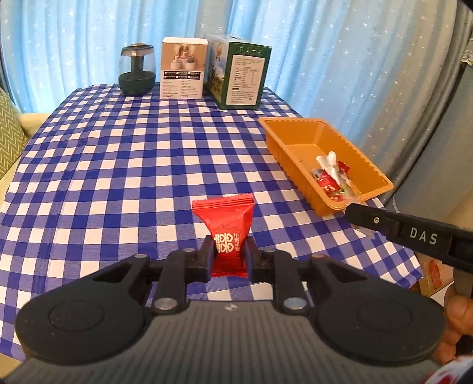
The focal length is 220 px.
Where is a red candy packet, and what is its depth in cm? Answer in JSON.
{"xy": [227, 218], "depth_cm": 15.3}
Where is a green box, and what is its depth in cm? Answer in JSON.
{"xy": [237, 64], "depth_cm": 51.6}
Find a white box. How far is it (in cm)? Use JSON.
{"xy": [183, 55], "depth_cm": 53.3}
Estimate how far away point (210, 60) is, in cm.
61.5
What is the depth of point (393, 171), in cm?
107.4
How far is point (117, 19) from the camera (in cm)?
62.6
